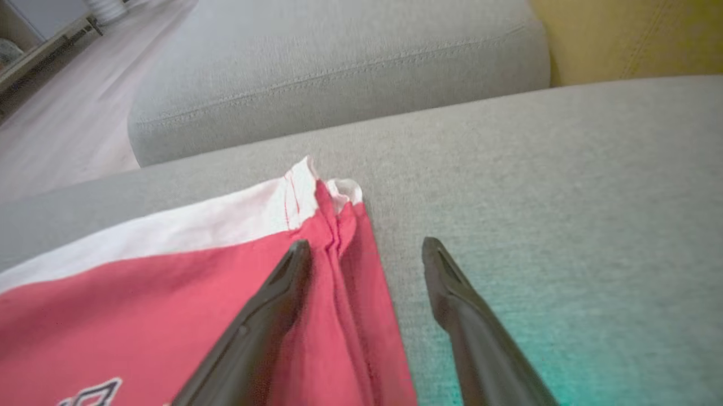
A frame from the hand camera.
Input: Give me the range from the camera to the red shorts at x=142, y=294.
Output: 10.7 centimeters
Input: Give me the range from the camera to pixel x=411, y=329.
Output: 9.5 centimeters
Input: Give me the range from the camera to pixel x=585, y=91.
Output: 17.4 centimeters
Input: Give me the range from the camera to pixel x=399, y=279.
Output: 10.6 centimeters
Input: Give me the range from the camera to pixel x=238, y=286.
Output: 10.6 centimeters
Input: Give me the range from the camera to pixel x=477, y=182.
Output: 13.0 centimeters
